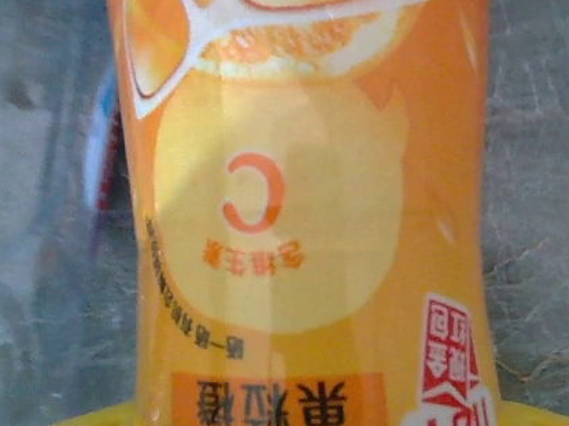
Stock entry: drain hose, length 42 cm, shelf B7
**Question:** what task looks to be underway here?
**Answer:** Possibly handling or picking up a drink

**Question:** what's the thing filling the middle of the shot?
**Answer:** It's an orange drink bottle, seen upside down.

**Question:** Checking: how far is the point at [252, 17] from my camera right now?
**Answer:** 6.3 cm

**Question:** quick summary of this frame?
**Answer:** A close-up of an upside-down orange label with Chinese text and fruit artwork, against a blurry grey background.

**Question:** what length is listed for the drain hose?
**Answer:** 42 cm

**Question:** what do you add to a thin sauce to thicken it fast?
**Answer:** A cornstarch slurry

